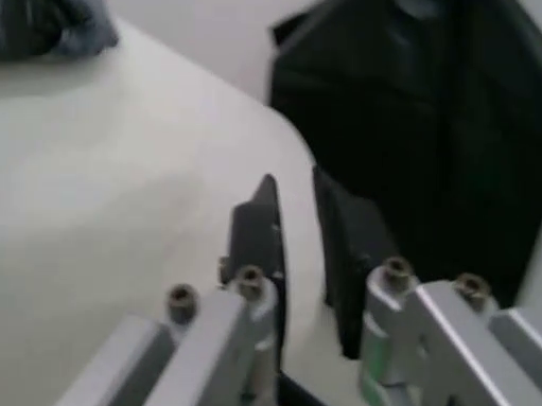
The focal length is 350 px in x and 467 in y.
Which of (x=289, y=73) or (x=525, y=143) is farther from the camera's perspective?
(x=289, y=73)

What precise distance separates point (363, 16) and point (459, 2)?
8.8 cm

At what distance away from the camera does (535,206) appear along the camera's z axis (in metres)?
0.319

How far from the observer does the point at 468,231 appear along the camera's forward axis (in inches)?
13.89

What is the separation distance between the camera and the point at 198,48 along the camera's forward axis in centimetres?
51.2

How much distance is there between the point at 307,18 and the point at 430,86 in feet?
0.481

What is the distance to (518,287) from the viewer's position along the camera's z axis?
1.132 feet

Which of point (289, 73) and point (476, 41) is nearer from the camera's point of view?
point (476, 41)

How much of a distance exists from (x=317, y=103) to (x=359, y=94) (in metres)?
0.049

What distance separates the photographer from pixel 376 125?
37.8 centimetres

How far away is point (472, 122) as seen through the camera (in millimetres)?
329

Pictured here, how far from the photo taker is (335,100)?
394mm

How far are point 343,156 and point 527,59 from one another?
0.594 feet

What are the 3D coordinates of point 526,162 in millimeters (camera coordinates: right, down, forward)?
(230, -27, 314)

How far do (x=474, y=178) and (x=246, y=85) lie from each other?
29.6cm

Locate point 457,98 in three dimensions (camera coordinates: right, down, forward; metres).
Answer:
(0.178, -0.075, 0.331)

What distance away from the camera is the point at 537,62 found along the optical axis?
296 millimetres

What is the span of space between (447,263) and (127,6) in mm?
553

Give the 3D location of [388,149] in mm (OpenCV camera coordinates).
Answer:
(127, -43, 376)

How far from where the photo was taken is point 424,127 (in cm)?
35.2

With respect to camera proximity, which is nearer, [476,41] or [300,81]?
[476,41]
